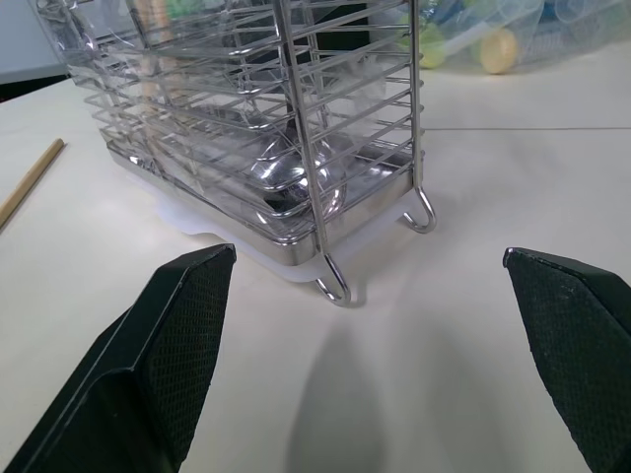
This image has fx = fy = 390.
So how far away from us is the point at column 590, row 27 in this picture?
about 35.9 cm
What distance separates the point at column 424, row 423 from the camera?
about 10.7 cm
Need to know the nearer one: the point at column 406, row 396 or the point at column 520, row 165.
the point at column 406, row 396
What's the depth of the point at column 153, row 295 in this frame?
about 7.0 cm
Please report the distance between the lens and the point at column 434, row 205.
about 19.2 cm
